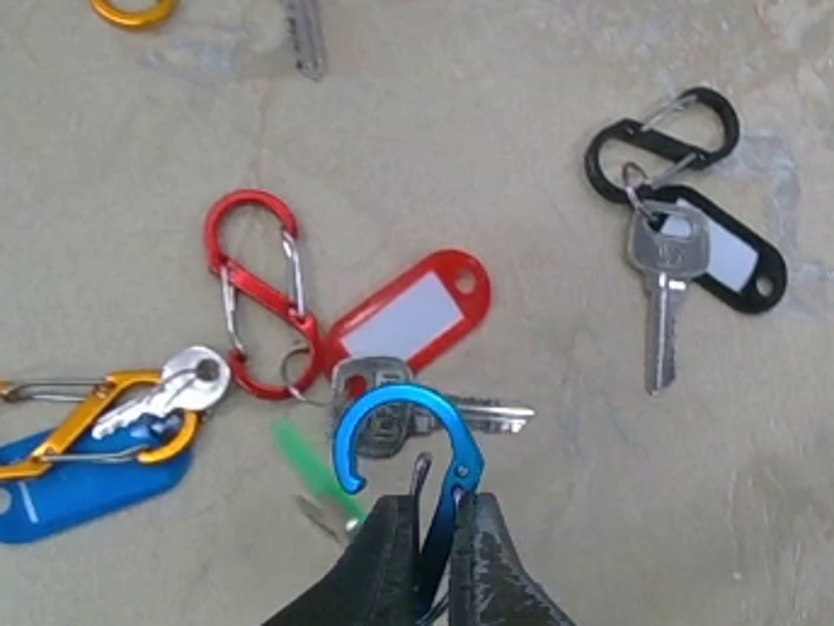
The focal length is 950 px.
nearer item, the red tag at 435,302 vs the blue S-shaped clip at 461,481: The blue S-shaped clip
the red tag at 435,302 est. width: 22 mm
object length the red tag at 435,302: 39 mm
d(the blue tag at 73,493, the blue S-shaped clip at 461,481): 110 mm
